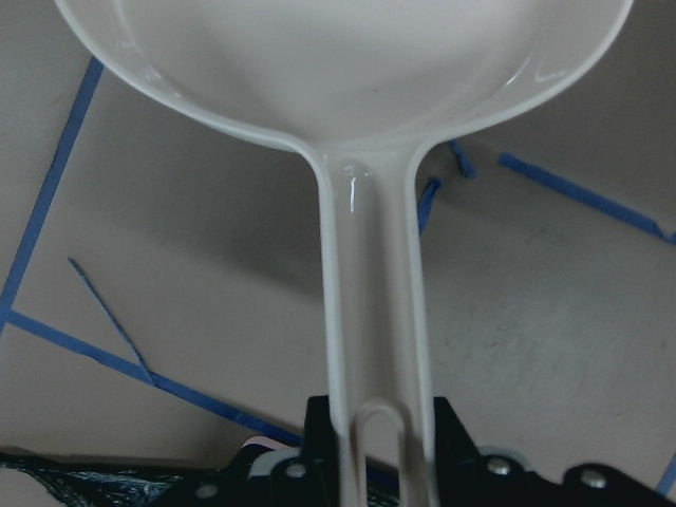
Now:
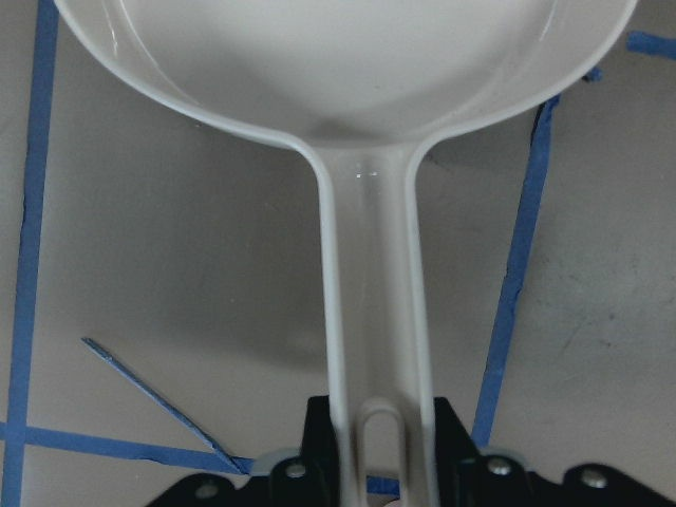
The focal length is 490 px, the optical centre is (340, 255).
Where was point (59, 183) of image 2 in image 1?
[84, 147]
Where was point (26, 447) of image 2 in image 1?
[6, 325]
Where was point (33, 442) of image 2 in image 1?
[12, 322]
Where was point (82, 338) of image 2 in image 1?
[69, 258]
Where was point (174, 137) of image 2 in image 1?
[171, 138]
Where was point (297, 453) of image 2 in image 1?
on the gripper
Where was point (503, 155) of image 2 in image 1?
hidden
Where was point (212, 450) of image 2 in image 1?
[138, 362]
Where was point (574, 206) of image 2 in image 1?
[434, 260]
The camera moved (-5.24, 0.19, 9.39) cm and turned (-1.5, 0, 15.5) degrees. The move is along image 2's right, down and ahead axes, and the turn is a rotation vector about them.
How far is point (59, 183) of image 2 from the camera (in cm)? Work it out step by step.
In image 1: (84, 147)
Lens distortion: small
With the camera's turn undone = (84, 147) rotated by (1.5, 0, -15.5) degrees = (62, 206)
Disparity in y = 206 - 183 = 23 px
Pixels from centre = 206 - 255 = -49 px
Depth = (focal length × move down - pixels from centre × move ahead) / disparity = (490 × 0.19 - (-49) × 9.39) / 23 = (93.1 - (-460.11)) / 23 = 553.21 / 23 = 24.1 cm
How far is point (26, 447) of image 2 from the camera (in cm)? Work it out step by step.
In image 1: (6, 325)
Lens distortion: small
With the camera's turn undone = (6, 325) rotated by (1.5, 0, -15.5) degrees = (37, 398)
Disparity in y = 398 - 447 = -49 px
Pixels from centre = 398 - 255 = 143 px
Depth = (focal length × move down - pixels from centre × move ahead) / disparity = (490 × 0.19 - 143 × 9.39) / (-49) = (93.1 - 1342.77) / (-49) = -1249.67 / (-49) = 25.5 cm
